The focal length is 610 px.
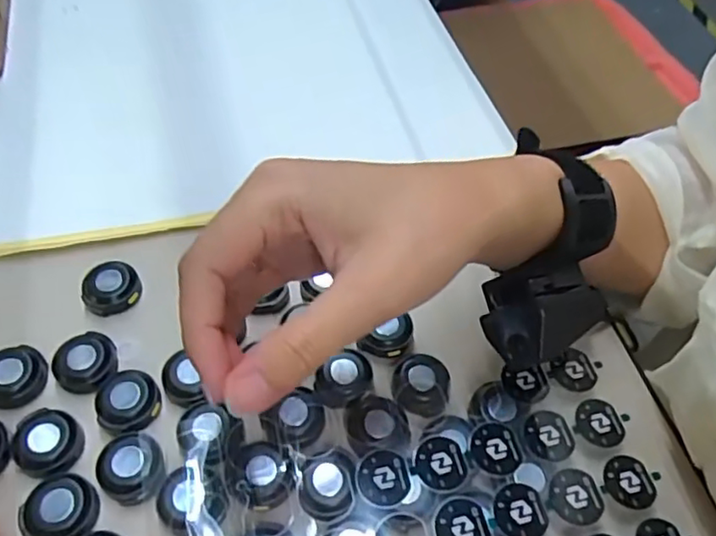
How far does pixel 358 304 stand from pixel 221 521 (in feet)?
0.422

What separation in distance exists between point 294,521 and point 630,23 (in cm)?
92.2

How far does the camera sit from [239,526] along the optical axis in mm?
265

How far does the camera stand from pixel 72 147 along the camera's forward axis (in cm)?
64.3

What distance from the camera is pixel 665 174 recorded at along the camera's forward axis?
302mm

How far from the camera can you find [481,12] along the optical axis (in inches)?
37.37

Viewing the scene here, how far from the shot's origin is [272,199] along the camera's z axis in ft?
0.676

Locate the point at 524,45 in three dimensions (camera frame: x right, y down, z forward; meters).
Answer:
(0.256, -0.343, 0.936)

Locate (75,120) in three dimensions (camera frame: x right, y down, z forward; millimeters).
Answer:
(-287, -150, 623)

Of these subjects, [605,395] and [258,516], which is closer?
[258,516]

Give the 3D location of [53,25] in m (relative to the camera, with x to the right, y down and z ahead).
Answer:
(-0.275, -0.219, 0.552)

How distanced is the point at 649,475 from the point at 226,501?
19.3cm

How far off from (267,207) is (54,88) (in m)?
0.495

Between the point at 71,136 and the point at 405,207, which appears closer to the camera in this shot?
the point at 405,207

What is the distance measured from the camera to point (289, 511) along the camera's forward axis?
0.270m

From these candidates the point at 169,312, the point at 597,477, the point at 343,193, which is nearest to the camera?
the point at 343,193

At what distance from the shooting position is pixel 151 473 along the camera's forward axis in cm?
27.9

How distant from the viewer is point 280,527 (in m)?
0.266

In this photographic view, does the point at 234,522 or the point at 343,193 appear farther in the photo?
the point at 234,522

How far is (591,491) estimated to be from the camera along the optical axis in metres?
0.278

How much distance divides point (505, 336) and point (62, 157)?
55.5 cm

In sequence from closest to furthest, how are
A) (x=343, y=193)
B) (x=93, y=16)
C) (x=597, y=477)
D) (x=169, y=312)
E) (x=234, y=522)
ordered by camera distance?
(x=343, y=193), (x=234, y=522), (x=597, y=477), (x=169, y=312), (x=93, y=16)

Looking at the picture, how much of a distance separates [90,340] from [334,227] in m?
0.174
